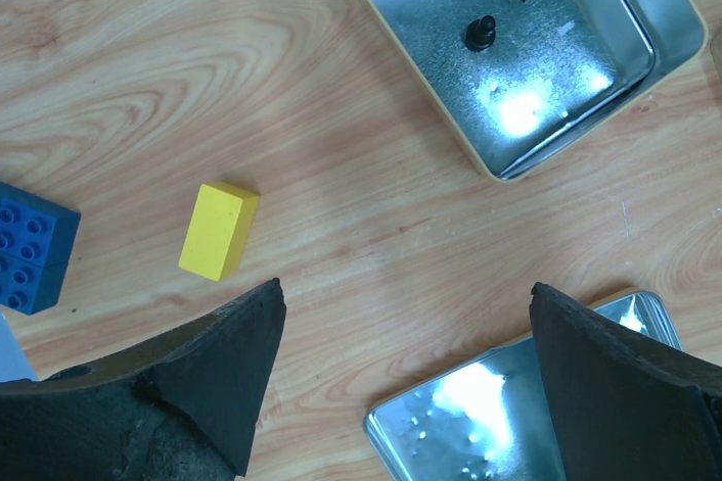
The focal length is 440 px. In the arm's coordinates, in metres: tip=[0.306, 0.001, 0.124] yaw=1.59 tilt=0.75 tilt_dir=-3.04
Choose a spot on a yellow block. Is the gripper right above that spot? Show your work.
Yellow block: at (226, 204)
Going straight down, the gripper lands at: (420, 241)
Gap right in the picture ≈ -0.105 m
Gap up in the picture ≈ 0.022 m
Picture right, in the arm's axes = (cos(yaw), sin(yaw)) = (cos(1.59), sin(1.59)) = (-0.019, 1.000)
Picture up, in the arm's axes = (-sin(yaw), cos(yaw)) = (-1.000, -0.019)
Move = gap right × picture right + gap up × picture up = -0.105 × (-0.019, 1.000) + 0.022 × (-1.000, -0.019) = (-0.020, -0.105) m
Goal = tip + move = (0.306, 0.001) + (-0.020, -0.105) = (0.286, -0.104) m
Distance to move = √((-0.020)² + (-0.105)²) = 0.107 m
Lined up (within 0.02 m)? 0.107 ≥ 0.02, so no
